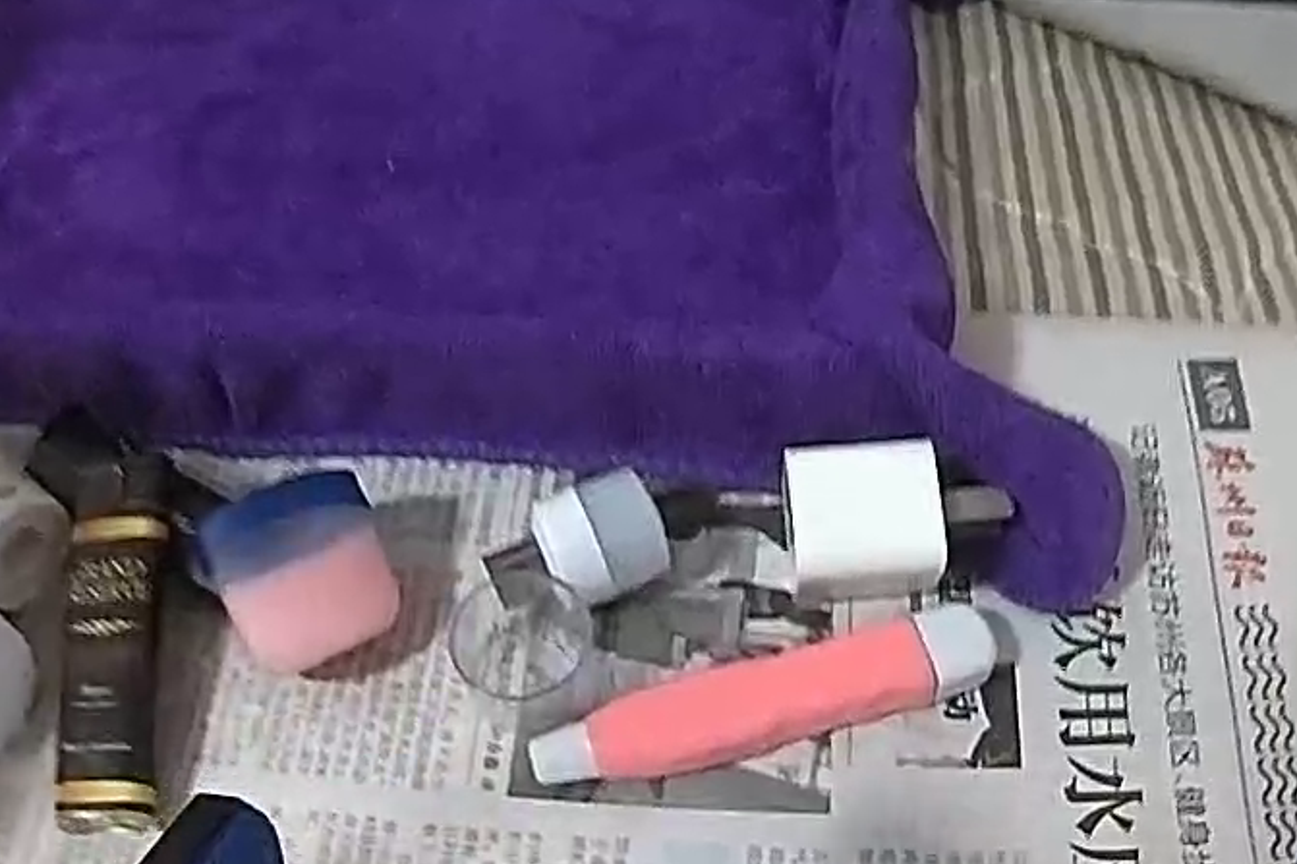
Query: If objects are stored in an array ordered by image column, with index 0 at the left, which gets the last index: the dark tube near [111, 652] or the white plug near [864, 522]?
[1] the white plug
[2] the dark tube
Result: 1
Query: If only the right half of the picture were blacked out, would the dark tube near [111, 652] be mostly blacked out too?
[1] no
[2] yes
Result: 1
